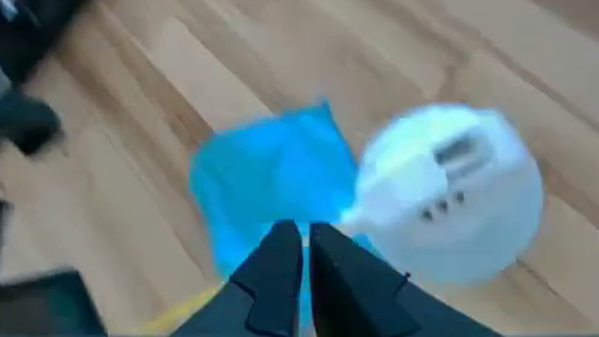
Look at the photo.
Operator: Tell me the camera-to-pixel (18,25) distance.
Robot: 480 mm
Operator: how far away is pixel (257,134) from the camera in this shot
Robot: 347 mm
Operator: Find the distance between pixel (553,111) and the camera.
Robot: 308 mm
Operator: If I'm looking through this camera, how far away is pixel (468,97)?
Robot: 335 mm
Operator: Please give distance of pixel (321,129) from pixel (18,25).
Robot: 361 mm
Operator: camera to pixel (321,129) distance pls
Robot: 361 mm
